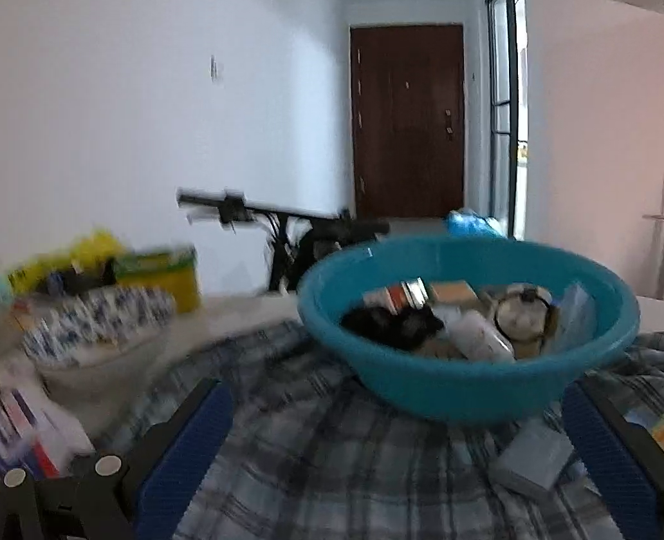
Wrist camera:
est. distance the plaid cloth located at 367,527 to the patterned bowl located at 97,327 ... 16.2 inches.
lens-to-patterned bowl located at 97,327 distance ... 17.8 inches.
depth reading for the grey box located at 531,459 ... 9.3 inches.
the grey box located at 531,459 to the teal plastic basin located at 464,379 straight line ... 3.5 inches.
